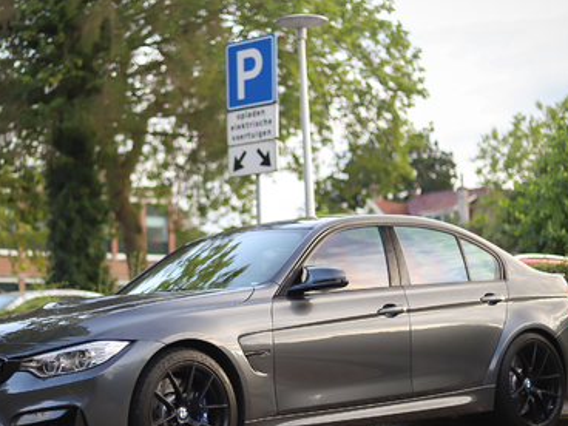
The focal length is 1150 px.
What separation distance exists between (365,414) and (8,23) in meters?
20.1

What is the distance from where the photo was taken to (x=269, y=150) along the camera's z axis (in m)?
12.7

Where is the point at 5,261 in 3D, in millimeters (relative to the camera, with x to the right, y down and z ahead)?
(-14991, 2609, 61032)

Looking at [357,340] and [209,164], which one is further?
[209,164]

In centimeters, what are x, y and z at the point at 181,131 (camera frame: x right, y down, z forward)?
(-255, -201, 2849)

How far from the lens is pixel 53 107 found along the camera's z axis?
82.8 ft

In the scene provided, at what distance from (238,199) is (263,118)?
727 inches

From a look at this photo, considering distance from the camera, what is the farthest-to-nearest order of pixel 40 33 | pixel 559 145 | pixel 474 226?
1. pixel 474 226
2. pixel 559 145
3. pixel 40 33

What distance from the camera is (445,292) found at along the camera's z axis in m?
8.28

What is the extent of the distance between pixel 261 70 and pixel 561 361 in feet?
17.9

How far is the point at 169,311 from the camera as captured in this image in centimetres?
681

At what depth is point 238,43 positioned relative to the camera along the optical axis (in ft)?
43.4

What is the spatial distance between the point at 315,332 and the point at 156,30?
62.1 feet

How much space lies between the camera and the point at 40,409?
6.33 meters

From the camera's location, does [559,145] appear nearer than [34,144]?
No

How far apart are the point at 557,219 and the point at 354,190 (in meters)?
16.1

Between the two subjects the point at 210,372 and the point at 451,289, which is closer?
the point at 210,372

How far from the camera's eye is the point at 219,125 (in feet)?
88.5

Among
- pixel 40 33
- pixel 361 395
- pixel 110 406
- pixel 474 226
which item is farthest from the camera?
pixel 474 226

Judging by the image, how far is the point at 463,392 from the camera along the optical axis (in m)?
8.19

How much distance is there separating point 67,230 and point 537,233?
23882 mm

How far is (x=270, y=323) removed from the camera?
7.15 metres

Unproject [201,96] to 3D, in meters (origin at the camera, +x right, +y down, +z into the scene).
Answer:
(-1.85, -2.61, 25.76)
